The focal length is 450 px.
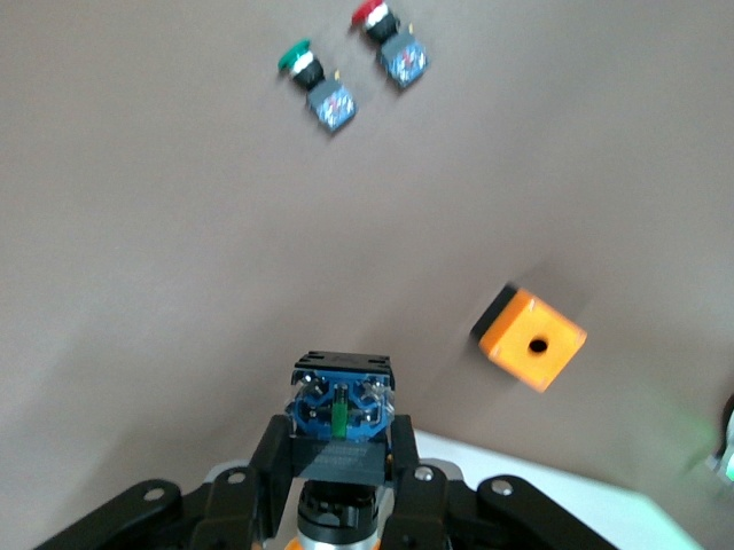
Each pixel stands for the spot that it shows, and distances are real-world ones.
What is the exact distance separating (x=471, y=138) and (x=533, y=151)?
0.069 m

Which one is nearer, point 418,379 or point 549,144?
point 549,144

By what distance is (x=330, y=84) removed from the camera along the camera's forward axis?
0.404 m

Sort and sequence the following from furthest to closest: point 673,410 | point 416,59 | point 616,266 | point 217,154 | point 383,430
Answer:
point 673,410 → point 616,266 → point 217,154 → point 416,59 → point 383,430

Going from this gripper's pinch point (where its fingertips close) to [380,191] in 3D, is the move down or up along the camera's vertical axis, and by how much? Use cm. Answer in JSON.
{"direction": "up", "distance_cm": 14.8}

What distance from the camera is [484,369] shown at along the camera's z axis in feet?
1.726

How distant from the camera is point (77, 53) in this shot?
0.403m

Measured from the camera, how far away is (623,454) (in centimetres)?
57.9

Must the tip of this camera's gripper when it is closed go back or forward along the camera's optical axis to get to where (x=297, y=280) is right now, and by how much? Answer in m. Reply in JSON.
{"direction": "forward", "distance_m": 0.314}

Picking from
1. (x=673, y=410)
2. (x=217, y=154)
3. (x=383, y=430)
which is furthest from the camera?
(x=673, y=410)

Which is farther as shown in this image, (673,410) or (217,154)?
(673,410)

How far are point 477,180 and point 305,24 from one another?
22.7cm

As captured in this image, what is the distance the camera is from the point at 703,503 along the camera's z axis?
2.014 ft

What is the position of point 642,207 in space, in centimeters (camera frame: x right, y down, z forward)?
(30.5, -7.7, 49.2)

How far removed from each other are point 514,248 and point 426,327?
132 mm

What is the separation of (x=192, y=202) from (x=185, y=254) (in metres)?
0.056

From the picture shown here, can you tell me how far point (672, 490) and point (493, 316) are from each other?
388 mm

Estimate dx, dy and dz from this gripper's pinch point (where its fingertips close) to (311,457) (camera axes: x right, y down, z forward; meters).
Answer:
(-0.010, 0.004, -0.008)

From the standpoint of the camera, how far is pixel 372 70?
430 mm

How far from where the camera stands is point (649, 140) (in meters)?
0.472

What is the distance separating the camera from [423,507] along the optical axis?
0.102m

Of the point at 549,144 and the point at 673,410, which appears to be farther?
the point at 673,410

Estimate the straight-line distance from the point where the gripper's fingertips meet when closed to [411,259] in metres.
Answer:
0.334

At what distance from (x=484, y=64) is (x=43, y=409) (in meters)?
0.599

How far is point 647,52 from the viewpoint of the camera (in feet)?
1.469

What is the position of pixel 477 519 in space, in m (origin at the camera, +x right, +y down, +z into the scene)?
(0.026, 0.058, 0.105)

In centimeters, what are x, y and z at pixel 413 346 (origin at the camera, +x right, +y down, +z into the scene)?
(5.0, 8.0, 51.0)
